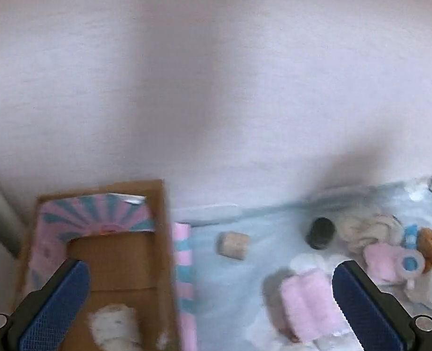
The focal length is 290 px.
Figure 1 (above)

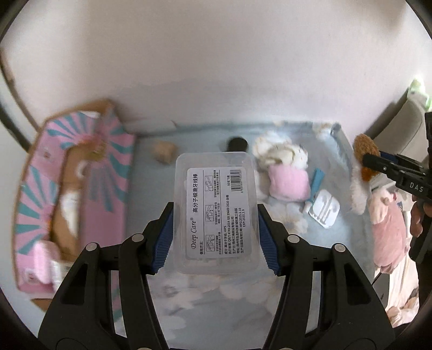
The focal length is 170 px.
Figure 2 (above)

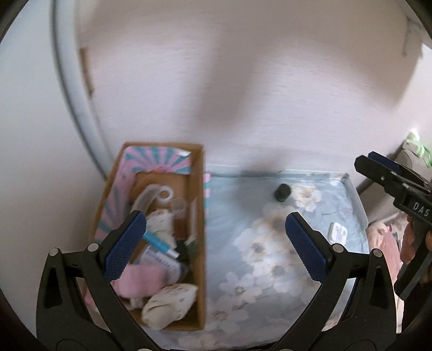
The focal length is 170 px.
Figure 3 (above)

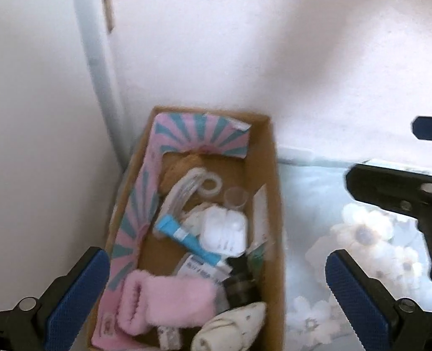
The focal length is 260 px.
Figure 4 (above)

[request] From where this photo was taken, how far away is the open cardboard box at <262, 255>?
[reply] 27.2 cm
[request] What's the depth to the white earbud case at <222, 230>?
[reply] 31.9 cm
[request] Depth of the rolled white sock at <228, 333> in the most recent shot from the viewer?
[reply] 19.9 cm
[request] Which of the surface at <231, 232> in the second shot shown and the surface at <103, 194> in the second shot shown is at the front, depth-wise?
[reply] the surface at <231, 232> in the second shot shown
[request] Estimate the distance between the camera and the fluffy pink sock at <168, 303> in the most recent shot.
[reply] 24.5 cm
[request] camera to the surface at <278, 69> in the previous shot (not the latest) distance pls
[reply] 21.6 cm
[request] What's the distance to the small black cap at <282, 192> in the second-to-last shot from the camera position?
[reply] 36.9 cm
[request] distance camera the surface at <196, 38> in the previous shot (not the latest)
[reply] 17.1 cm
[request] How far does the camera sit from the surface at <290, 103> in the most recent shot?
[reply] 33.7 cm
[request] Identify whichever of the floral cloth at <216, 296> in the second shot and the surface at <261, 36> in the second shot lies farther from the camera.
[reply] the floral cloth at <216, 296> in the second shot
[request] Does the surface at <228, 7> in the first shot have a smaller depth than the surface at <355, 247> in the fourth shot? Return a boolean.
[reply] true
